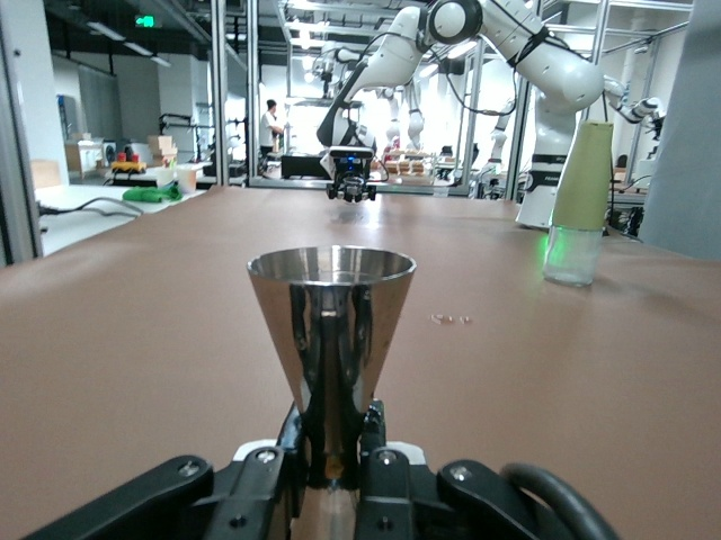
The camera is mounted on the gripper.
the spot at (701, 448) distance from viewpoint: 28.8 centimetres
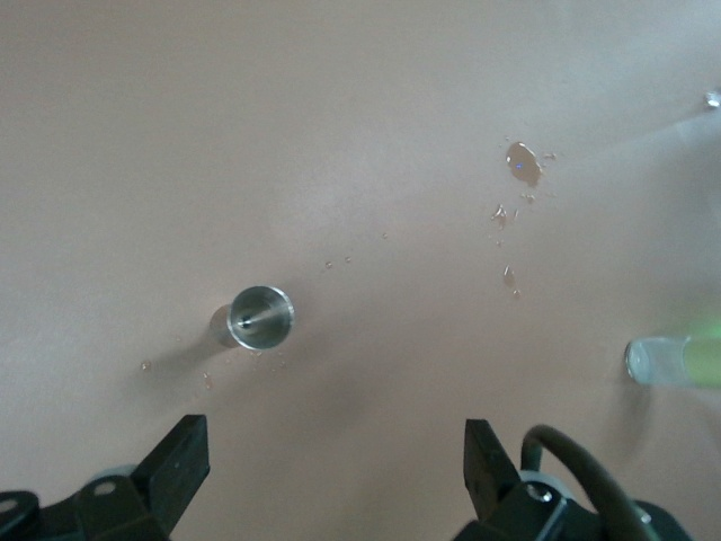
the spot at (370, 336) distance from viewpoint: 48.7 centimetres
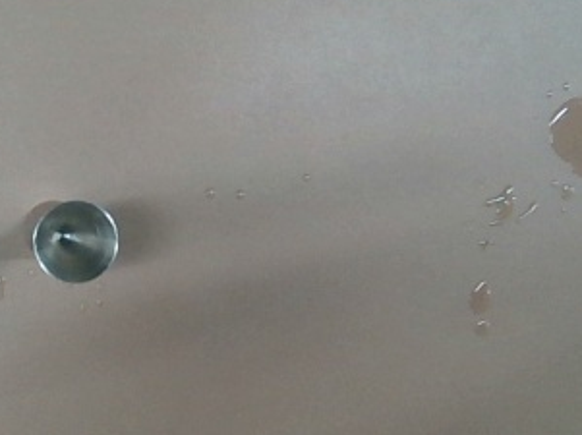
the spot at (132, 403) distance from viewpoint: 55.2 centimetres
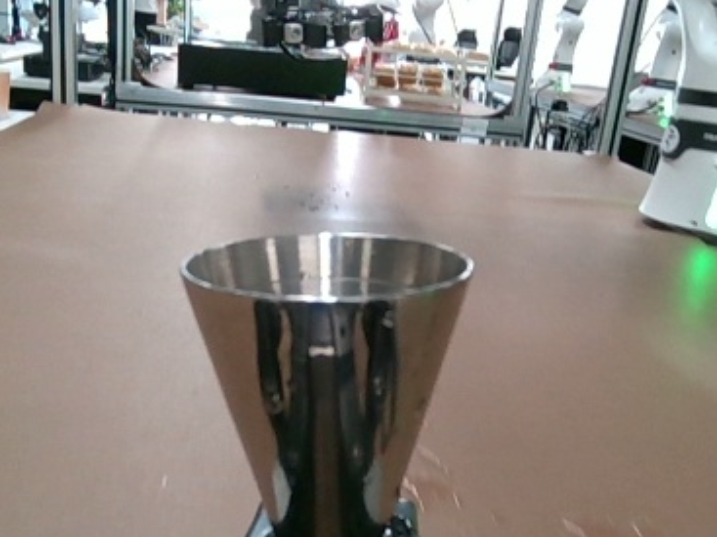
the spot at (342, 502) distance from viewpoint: 11.3 centimetres
